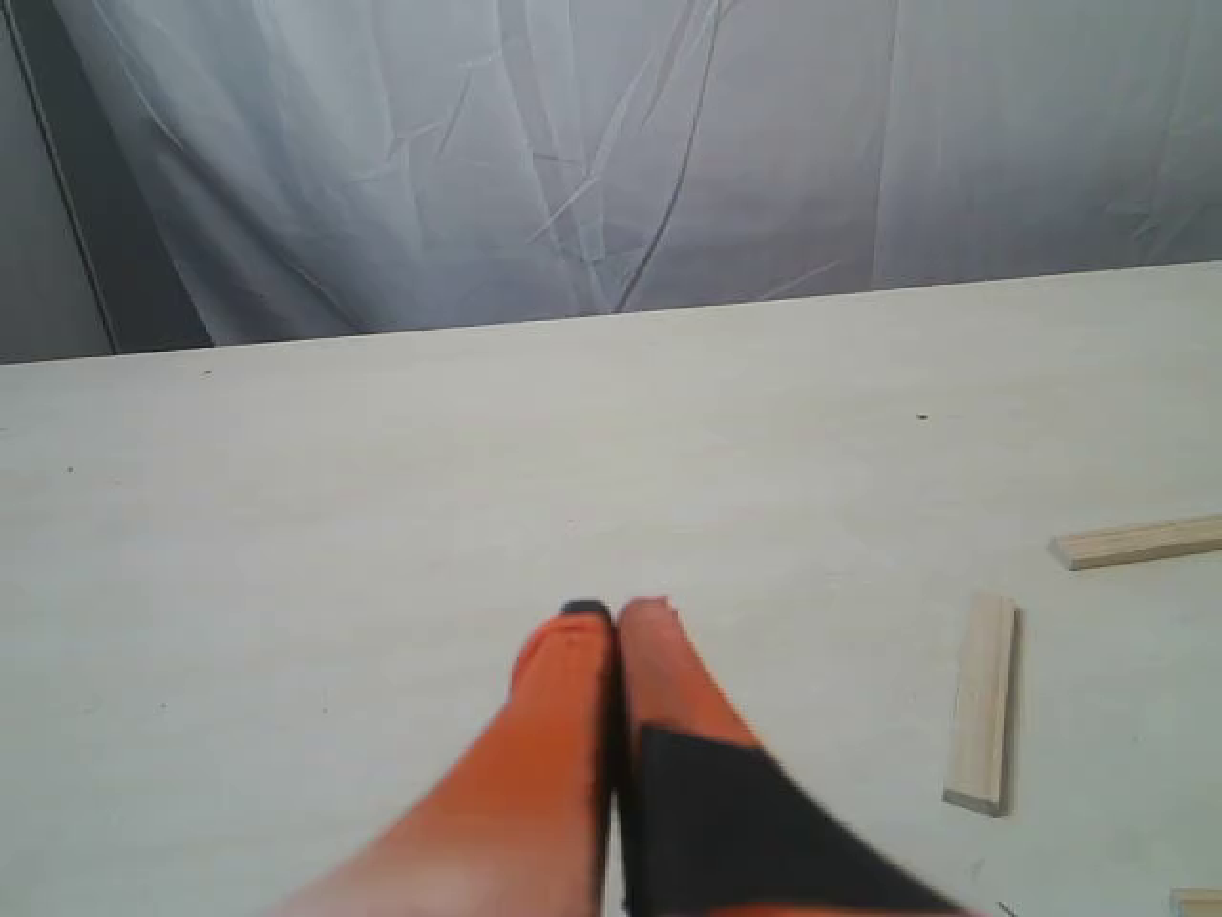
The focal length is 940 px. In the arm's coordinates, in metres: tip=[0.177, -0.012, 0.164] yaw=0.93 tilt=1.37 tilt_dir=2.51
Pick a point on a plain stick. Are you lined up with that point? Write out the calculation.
Plain stick: at (984, 705)
Spot straight below the gripper: below the picture
Gap right in the picture ≈ 0.140 m
Gap up in the picture ≈ 0.163 m
Picture right, in the arm's axes = (cos(yaw), sin(yaw)) = (cos(0.93), sin(0.93)) = (0.598, 0.802)
Picture up, in the arm's axes = (-sin(yaw), cos(yaw)) = (-0.802, 0.598)
Move = gap right · picture right + gap up · picture up = 0.140 · (0.598, 0.802) + 0.163 · (-0.802, 0.598) = (-0.047, 0.210) m
Goal = tip + move = (0.177, -0.012) + (-0.047, 0.210) = (0.130, 0.198) m
Length of the move = √((-0.047)² + 0.210²) = 0.215 m
Lined up (within 0.02 m)? 0.215 ≥ 0.02, so no
